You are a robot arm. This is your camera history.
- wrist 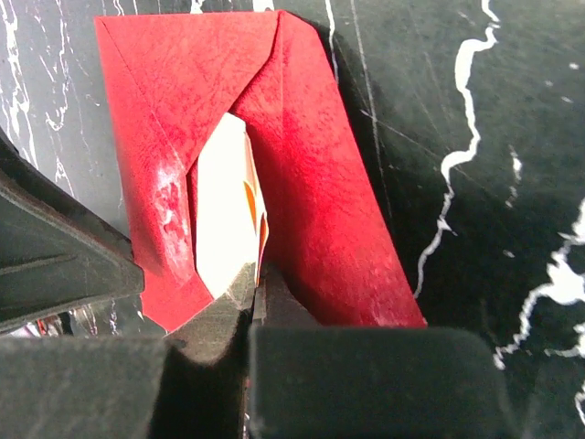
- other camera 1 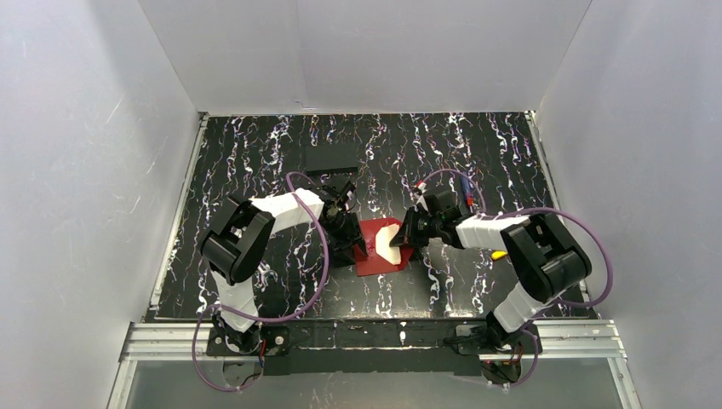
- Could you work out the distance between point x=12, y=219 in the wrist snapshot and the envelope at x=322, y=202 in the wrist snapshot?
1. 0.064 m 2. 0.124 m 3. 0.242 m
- 2
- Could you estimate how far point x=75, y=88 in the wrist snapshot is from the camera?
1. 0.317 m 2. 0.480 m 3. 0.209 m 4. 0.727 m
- 3
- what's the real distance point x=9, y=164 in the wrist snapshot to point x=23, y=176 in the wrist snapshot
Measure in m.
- 0.008 m
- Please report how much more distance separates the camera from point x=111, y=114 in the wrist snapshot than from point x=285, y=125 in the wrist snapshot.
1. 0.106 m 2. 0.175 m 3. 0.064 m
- 3
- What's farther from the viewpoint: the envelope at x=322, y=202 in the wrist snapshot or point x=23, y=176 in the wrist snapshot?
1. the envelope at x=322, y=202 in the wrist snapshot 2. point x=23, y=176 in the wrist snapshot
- 2
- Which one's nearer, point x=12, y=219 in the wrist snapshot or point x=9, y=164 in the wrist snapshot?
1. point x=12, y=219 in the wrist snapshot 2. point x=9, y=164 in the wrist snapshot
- 1
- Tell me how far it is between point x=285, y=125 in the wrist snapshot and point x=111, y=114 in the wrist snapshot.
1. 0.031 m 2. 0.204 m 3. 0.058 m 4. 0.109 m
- 4
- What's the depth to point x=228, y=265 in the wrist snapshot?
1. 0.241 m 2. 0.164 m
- 2
